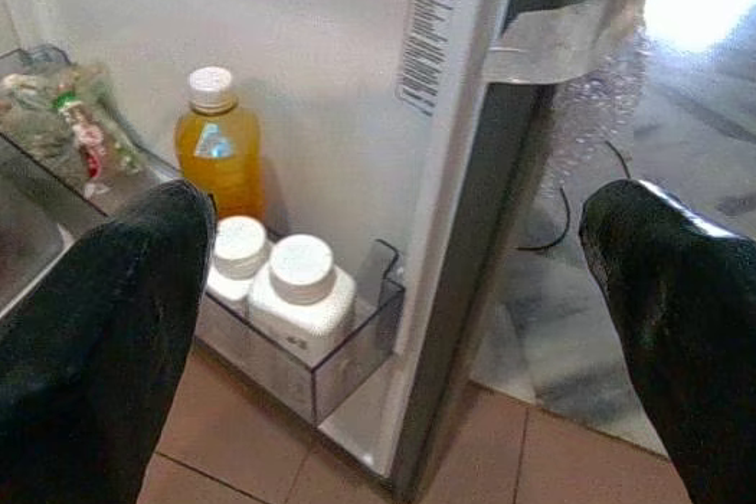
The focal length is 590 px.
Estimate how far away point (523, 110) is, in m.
0.305
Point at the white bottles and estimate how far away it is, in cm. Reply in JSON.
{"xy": [284, 285], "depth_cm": 37.2}
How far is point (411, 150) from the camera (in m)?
0.390
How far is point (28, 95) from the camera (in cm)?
56.5
